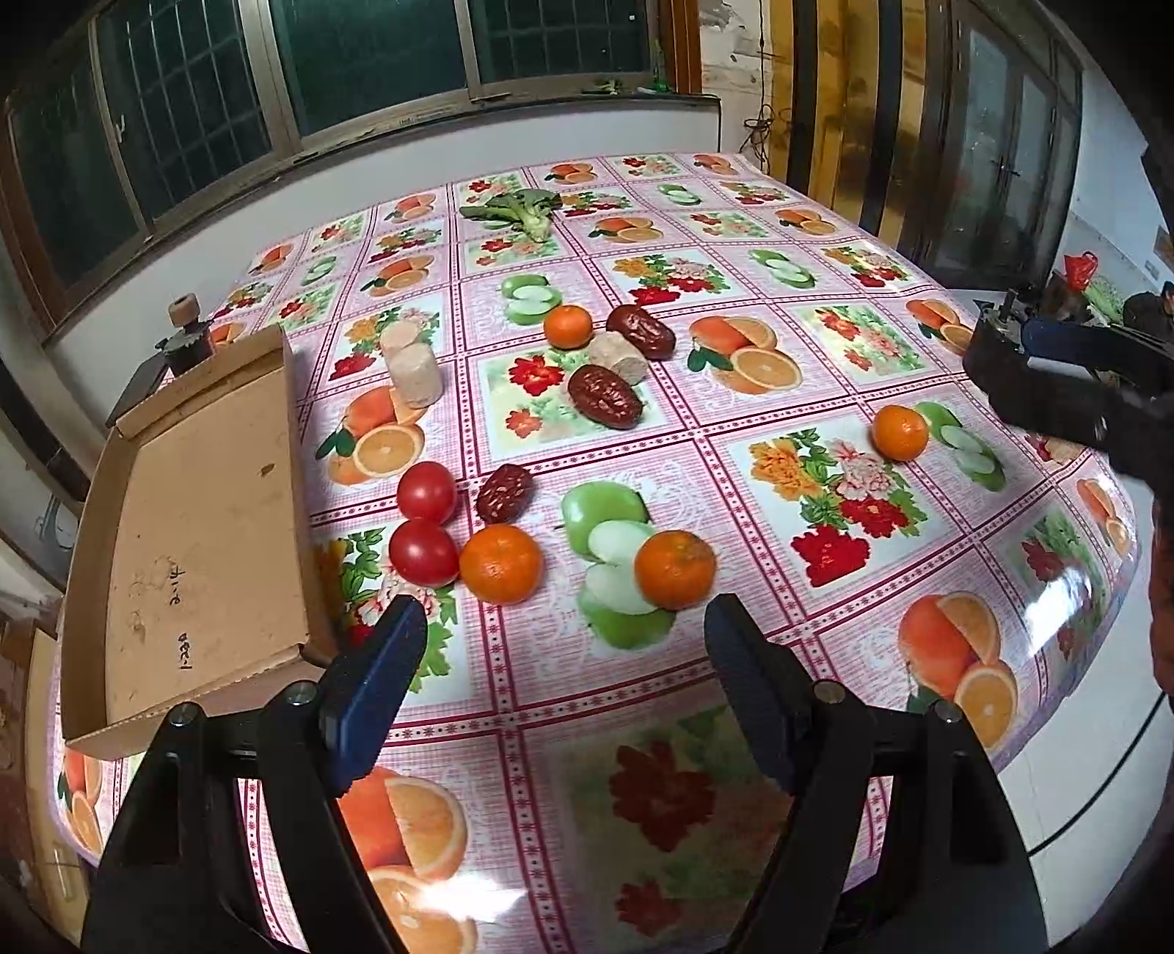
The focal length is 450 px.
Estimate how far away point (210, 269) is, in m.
1.064
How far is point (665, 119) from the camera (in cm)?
109.9
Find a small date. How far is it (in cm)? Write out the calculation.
Pixel: (601, 395)
Edge pixels: (571, 374), (638, 421)
Span in the image = √((638 − 571)² + (421 − 374)²) = 82 px
True span ≈ 4.5 cm
Depth = focal length × true span ÷ span in the image = 450 × 4.5 ÷ 82 = 24.7 cm
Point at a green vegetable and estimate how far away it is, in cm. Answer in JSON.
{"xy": [527, 207], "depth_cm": 45.3}
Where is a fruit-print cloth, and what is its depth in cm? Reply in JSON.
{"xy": [621, 816], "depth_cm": 12.4}
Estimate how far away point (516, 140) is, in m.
1.088
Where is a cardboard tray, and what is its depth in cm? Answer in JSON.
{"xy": [193, 594], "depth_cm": 19.2}
